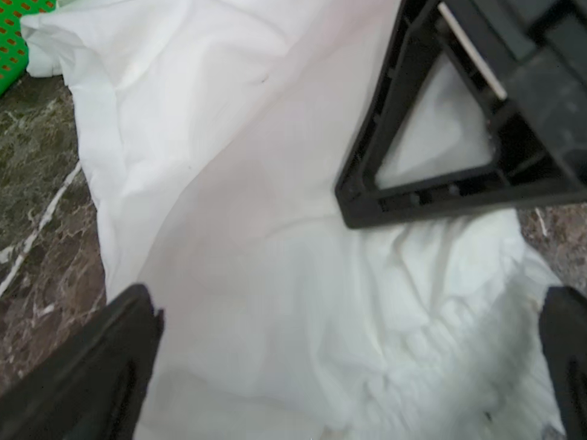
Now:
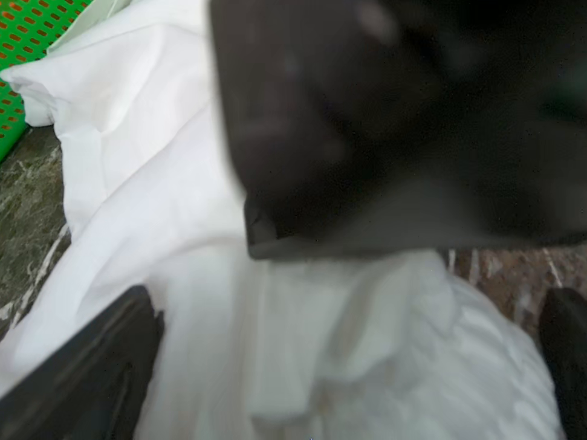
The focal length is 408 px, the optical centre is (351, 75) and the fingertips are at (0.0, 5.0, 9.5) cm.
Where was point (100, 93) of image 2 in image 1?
[123, 50]
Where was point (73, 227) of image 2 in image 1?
[90, 174]
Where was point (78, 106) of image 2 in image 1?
[104, 59]
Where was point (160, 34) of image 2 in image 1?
out of view
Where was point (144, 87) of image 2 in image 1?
[166, 48]
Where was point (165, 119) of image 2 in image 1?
[189, 81]
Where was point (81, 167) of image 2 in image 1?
[94, 119]
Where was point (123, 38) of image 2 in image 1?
out of view
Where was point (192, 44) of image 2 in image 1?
[221, 13]
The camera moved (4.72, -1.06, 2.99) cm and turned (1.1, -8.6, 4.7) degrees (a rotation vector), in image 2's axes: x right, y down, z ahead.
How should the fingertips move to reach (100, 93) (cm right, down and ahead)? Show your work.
Match in image 1: (123, 50)
Lens distortion: small
With the camera's turn undone = (123, 50) rotated by (-1.1, 8.6, -4.7) degrees = (197, 74)
Parallax in x = 197 - 100 = 97 px
Pixels from centre = 197 - 351 = -154 px
Depth = (focal length * move right - pixels from centre * move ahead) / parallax = (408 * 4.72 - (-154) * 2.99) / 97 = (1925.76 - (-460.46)) / 97 = 2386.22 / 97 = 24.6 cm
Right of the camera = (x - centre x) * depth / focal length = (100 - 351) * 24.6 / 408 = -15.1 cm
Down from the camera = (y - centre y) * depth / focal length = (93 - 75) * 24.6 / 408 = 1.1 cm
From the fingertips = (right, down, depth) - fingertips = (-15.1, 1.1, 24.6) - (0.0, 5.0, 9.5) = (-15.1, -3.9, 15.1) cm
Between the fingers? no
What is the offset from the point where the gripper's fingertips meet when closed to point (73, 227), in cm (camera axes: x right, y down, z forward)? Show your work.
Match in image 1: (90, 174)
Lens distortion: small
With the camera's turn undone = (90, 174) rotated by (-1.1, 8.6, -4.7) degrees = (177, 192)
Parallax in x = 177 - 73 = 104 px
Pixels from centre = 177 - 351 = -174 px
Depth = (focal length * move right - pixels from centre * move ahead) / parallax = (408 * 4.72 - (-174) * 2.99) / 104 = (1925.76 - (-520.26)) / 104 = 2446.02 / 104 = 23.5 cm
Right of the camera ≈ -16.0 cm
Down from the camera ≈ 8.3 cm
From the fingertips = (right, down, depth) - fingertips = (-16.0, 8.3, 23.5) - (0.0, 5.0, 9.5) = (-16.0, 3.3, 14.0) cm
Between the fingers? no
